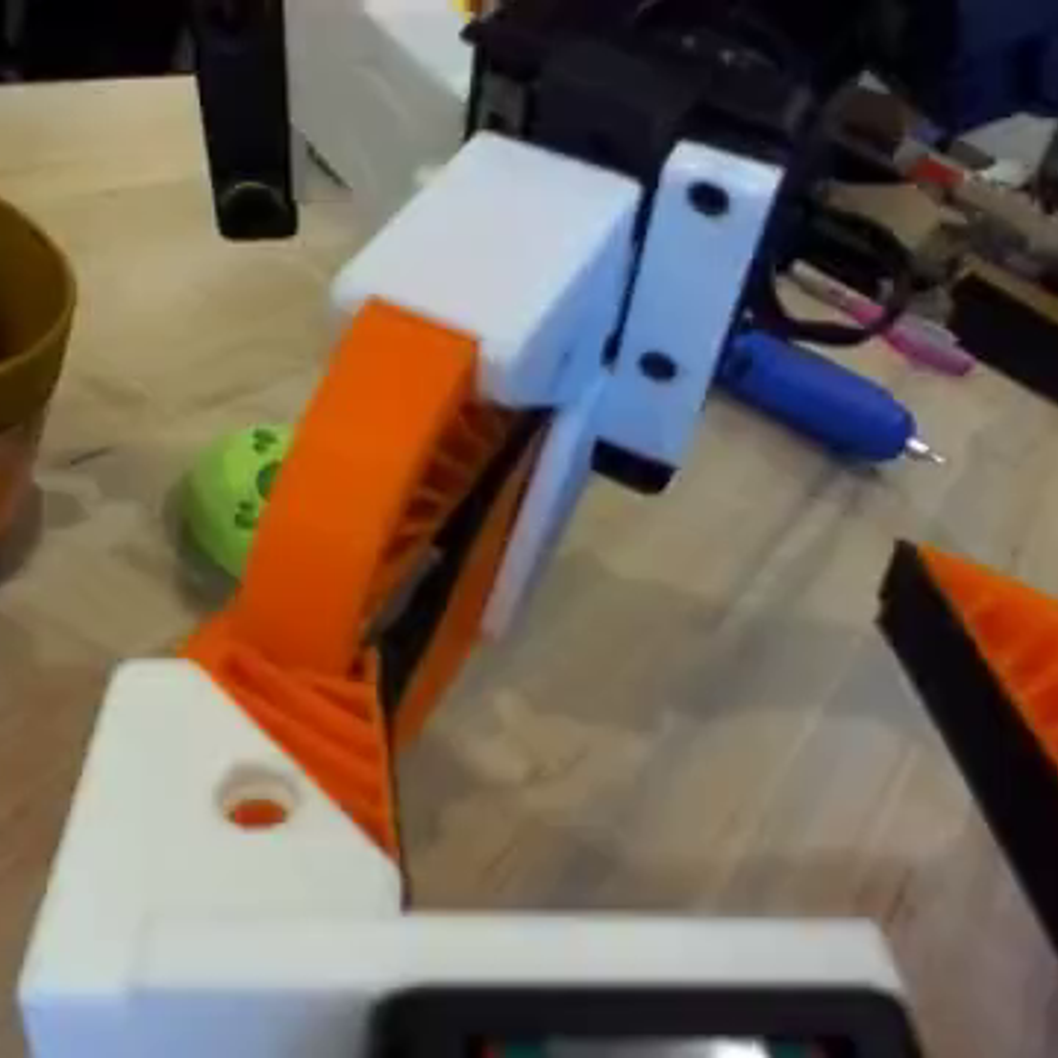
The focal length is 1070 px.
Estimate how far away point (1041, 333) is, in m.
1.750
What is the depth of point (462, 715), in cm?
38.4
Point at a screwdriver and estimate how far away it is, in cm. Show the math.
Pixel: (794, 383)
Endpoints: (817, 442), (852, 374)
Size in the image = √((852 - 817)² + (442 - 374)²) = 76 px
Actual size ≈ 4.4 cm
Distance = focal length × actual size / size in the image = 1070 × 4.4 / 76 = 61.9 cm
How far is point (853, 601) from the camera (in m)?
0.532
